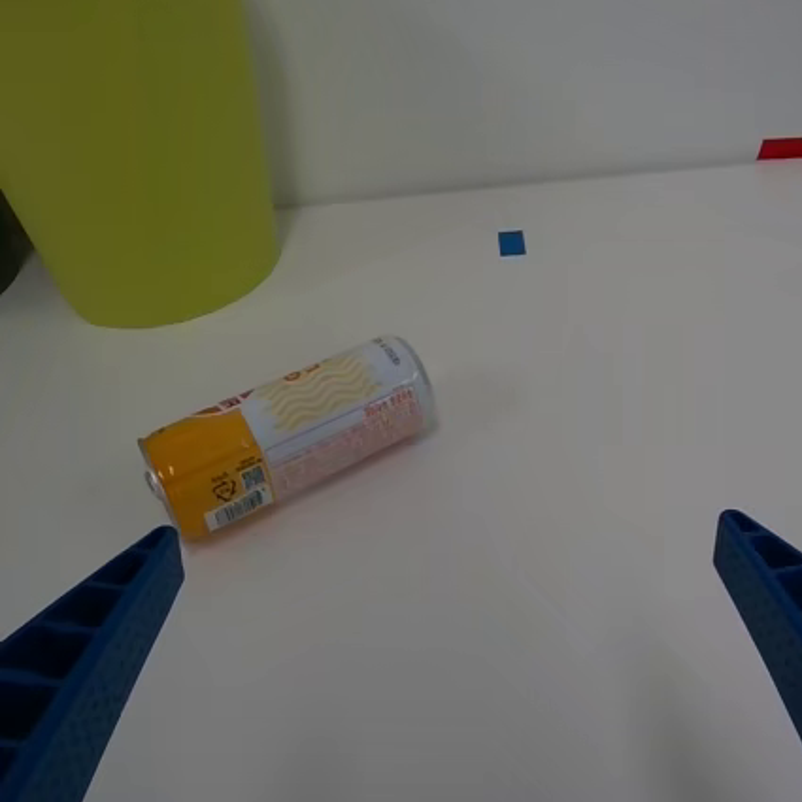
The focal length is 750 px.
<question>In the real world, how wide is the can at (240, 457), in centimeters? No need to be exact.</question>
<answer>roughly 5 cm</answer>
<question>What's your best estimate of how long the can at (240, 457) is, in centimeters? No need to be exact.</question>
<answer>Somewhere around 13 cm.</answer>
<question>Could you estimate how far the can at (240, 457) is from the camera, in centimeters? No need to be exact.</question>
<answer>Depth: 32 cm.</answer>
